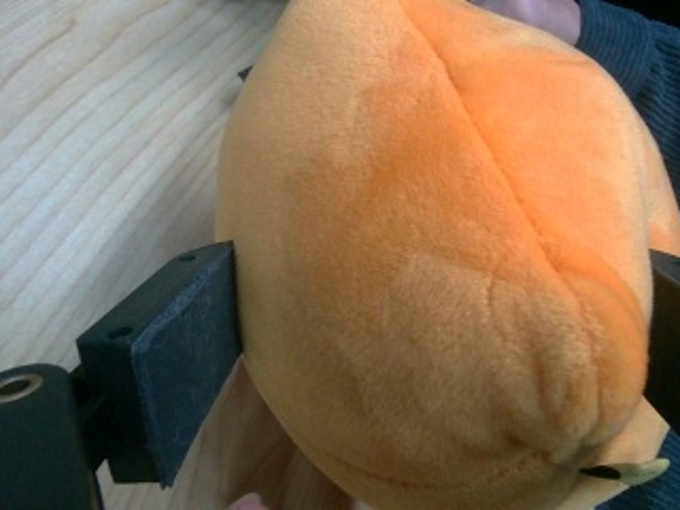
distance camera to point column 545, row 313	6.0 cm.
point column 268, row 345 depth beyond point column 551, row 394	3.0 cm.
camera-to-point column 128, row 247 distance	15.7 cm.
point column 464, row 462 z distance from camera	6.7 cm.
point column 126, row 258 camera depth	15.5 cm.
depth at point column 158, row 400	6.8 cm.
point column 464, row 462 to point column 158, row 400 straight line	4.6 cm.
